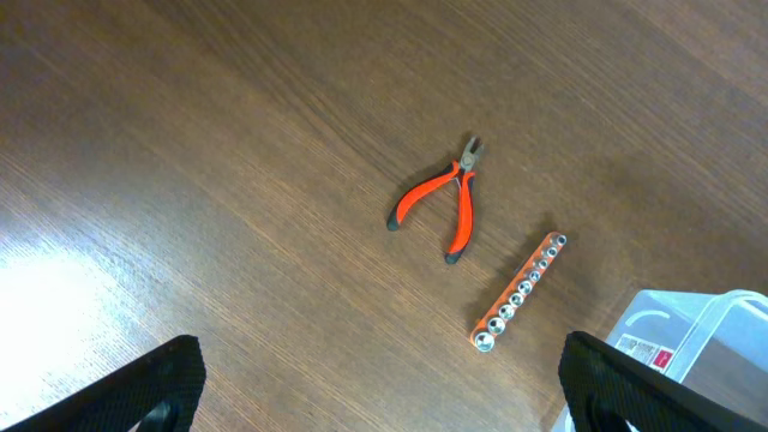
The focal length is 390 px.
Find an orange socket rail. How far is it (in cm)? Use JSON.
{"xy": [492, 325], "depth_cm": 32.7}
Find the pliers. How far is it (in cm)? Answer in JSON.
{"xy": [457, 172], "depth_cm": 34.2}
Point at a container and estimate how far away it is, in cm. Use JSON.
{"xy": [694, 335], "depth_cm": 25.2}
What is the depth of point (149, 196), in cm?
34.2
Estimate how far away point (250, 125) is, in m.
0.347
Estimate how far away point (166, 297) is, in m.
0.336
